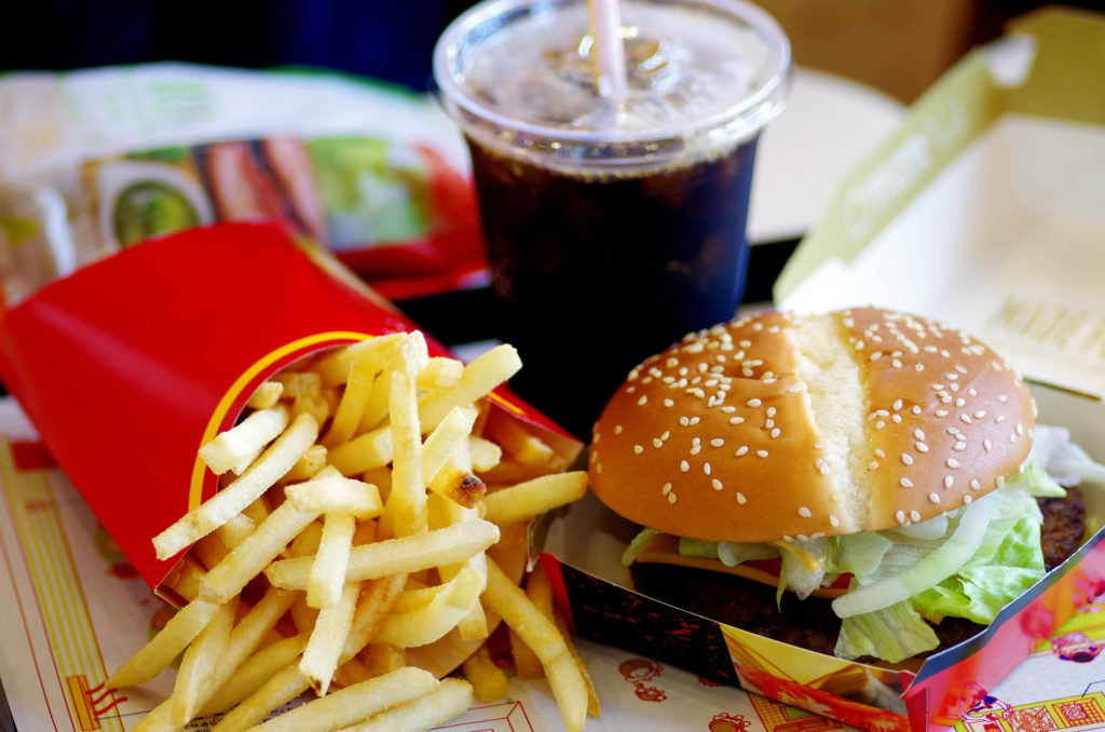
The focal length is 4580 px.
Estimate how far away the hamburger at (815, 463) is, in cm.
112.0
